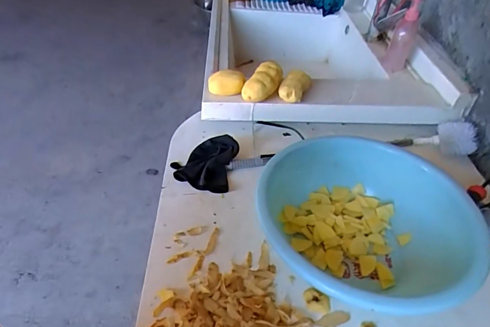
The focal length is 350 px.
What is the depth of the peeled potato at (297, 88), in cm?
81.4
